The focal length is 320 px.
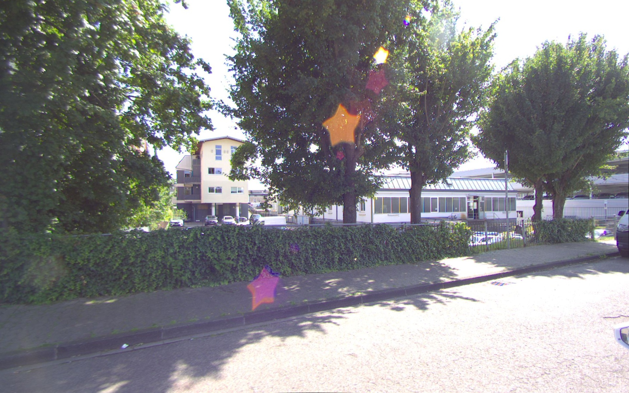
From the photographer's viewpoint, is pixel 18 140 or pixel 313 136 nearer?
pixel 18 140

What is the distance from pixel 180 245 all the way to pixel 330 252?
3.22 m

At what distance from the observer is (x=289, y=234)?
6974 millimetres

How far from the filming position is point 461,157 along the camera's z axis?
1108 centimetres

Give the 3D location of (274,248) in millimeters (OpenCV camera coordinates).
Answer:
(-904, 999, 6827)

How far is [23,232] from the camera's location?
16.5 ft

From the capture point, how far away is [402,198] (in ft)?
135

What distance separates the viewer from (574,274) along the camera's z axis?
23.1 feet

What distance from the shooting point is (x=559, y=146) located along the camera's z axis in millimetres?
11551

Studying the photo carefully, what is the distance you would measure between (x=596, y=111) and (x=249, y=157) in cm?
1185

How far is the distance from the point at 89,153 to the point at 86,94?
112 centimetres

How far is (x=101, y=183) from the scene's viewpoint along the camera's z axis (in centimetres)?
696

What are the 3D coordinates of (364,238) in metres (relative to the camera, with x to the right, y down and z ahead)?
(1.18, 0.95, 8.02)

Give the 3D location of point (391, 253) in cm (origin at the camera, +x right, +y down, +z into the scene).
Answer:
(194, 137, 839)

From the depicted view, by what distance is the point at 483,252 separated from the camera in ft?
31.6

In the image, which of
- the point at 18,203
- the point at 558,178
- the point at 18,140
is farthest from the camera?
the point at 558,178

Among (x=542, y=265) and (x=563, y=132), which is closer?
(x=542, y=265)

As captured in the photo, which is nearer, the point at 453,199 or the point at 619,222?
the point at 619,222

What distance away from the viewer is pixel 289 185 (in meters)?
9.69

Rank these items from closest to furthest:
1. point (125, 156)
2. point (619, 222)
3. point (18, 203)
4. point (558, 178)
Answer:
point (18, 203) → point (125, 156) → point (619, 222) → point (558, 178)

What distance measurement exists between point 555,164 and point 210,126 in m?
11.9

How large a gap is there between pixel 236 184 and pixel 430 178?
2098 inches

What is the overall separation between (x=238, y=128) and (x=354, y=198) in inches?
165
